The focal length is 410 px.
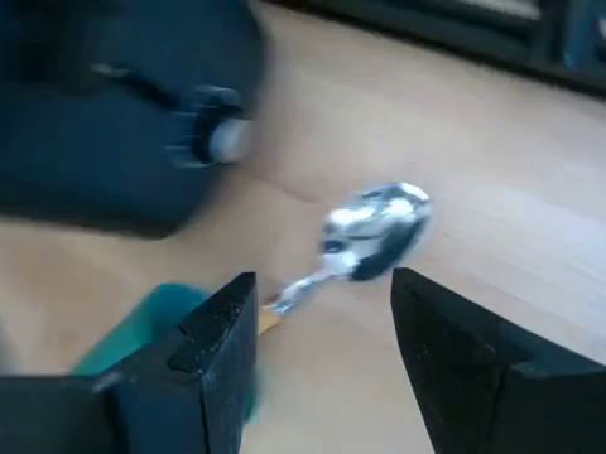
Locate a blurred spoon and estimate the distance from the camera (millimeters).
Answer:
(364, 240), 218 millimeters

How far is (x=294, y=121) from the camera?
9.45 inches

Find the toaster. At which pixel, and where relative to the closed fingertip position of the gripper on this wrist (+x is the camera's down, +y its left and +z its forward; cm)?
[42, 102], offset (-5.3, 7.8, 0.2)

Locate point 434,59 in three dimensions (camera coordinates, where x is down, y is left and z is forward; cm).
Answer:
(-9.0, -7.1, 22.3)

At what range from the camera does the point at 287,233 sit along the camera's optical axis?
0.235 meters

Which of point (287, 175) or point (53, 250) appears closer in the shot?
point (287, 175)

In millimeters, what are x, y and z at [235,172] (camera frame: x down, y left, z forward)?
(-33, 41, 246)

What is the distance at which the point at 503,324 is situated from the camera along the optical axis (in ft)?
0.247

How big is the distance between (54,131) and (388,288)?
168 mm

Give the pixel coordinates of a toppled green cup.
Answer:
(150, 331)

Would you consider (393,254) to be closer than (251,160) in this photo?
Yes

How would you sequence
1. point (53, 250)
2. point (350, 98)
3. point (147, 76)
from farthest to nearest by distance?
point (53, 250), point (350, 98), point (147, 76)

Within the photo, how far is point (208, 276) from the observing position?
0.804ft

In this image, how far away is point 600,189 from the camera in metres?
0.200

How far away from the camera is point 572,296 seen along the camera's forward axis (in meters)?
0.199

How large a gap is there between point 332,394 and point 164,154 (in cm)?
15.1

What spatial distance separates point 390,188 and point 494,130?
0.059 metres

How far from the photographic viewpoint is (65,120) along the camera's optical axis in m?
0.121

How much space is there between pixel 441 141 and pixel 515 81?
0.046 meters

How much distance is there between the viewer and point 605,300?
19.6cm
